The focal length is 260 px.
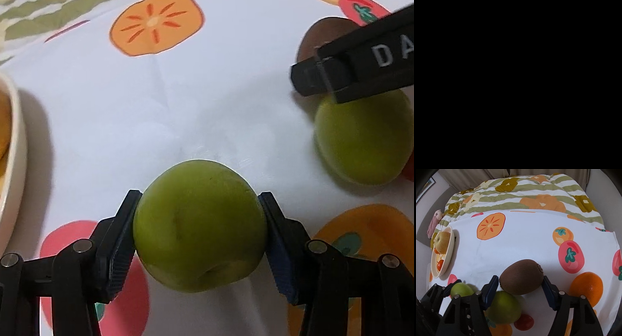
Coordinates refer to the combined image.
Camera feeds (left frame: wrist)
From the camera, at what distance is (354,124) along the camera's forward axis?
0.321 ft

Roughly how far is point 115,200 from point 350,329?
0.494 ft

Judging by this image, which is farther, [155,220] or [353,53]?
[155,220]

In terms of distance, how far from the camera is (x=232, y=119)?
0.151 metres

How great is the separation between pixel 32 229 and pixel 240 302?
13.4 cm

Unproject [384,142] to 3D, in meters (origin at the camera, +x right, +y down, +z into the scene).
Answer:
(0.078, -0.008, 0.095)

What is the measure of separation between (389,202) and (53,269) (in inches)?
6.40

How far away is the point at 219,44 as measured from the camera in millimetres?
173

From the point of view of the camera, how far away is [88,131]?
16.0 cm

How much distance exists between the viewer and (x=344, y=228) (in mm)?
123

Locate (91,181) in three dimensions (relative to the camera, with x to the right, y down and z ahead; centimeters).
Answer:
(-7.0, 1.0, 14.7)

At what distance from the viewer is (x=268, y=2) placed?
18.6 cm

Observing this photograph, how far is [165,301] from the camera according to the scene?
4.78 inches

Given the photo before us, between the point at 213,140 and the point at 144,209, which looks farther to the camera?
the point at 213,140

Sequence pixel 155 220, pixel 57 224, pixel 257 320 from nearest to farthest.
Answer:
1. pixel 155 220
2. pixel 257 320
3. pixel 57 224

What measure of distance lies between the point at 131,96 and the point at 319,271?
151 mm

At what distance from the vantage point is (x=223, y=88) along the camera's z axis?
15.9 cm

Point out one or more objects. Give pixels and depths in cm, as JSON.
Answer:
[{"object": "plate", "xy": [20, 142], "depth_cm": 13.0}, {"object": "green apple", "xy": [200, 226], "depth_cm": 8.4}]
